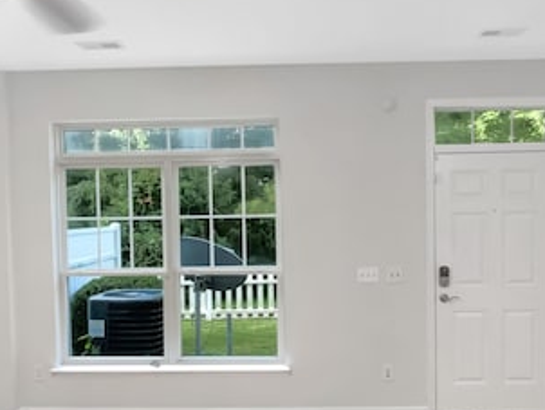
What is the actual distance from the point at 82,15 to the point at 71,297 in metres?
2.57

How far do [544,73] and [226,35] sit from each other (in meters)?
2.34

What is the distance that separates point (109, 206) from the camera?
4.06 metres

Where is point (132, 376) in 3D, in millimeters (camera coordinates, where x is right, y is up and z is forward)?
(-1065, -1319, 3847)

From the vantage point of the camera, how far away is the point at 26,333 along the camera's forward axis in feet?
12.8

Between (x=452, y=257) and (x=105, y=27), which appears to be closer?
(x=105, y=27)

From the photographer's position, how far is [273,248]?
3.94 metres

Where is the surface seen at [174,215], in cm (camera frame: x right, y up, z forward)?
(-76, -10, 400)

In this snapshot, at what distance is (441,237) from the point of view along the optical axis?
375cm

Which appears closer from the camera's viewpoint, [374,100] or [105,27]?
[105,27]

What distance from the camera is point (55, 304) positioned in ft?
12.8

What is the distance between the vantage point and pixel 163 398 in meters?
3.83

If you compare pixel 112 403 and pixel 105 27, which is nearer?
pixel 105 27

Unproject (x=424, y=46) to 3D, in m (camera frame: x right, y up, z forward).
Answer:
(1.01, 1.04, 3.43)

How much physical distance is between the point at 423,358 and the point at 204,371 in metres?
1.65

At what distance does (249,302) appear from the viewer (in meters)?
3.98

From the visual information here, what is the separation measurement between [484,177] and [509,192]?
0.21m

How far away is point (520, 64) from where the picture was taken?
3.77m

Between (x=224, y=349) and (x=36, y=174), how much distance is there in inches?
77.7

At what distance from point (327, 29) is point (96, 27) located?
1355mm

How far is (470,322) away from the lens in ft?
12.2
